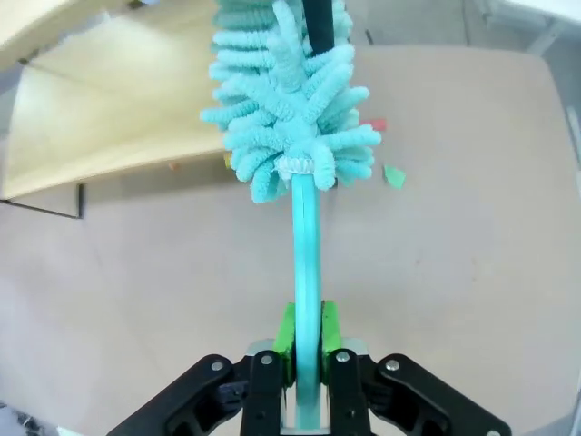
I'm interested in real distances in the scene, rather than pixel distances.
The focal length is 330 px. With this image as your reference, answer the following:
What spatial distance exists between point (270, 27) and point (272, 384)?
140 mm

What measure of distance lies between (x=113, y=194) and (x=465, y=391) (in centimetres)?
58.1

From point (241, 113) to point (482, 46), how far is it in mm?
427

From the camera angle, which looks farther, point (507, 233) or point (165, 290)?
point (165, 290)

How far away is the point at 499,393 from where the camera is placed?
0.320 m

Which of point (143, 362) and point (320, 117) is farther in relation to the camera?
point (143, 362)

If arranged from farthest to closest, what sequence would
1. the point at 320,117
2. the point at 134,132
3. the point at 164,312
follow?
the point at 164,312, the point at 134,132, the point at 320,117

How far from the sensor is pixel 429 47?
379 millimetres

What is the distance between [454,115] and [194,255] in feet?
1.270

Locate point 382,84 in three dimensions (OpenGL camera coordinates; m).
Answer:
(0.130, 0.186, -0.391)

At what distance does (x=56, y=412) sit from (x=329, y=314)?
2.284ft

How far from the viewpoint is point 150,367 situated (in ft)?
1.452

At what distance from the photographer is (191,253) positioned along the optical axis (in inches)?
17.30

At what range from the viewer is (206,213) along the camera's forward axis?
439mm

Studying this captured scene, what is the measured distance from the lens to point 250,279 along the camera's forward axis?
1.363ft

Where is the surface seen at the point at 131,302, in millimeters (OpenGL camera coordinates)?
(-230, -114, -459)

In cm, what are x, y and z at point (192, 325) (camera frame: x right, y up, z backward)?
(-12.4, -13.5, -43.1)

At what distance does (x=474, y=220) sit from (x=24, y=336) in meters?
0.833

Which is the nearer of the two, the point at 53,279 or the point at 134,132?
the point at 134,132

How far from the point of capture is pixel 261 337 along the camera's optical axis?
406 mm

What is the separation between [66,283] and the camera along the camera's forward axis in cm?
49.7

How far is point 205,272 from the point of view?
43.2 centimetres

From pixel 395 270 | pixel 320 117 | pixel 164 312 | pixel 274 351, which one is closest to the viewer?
pixel 274 351
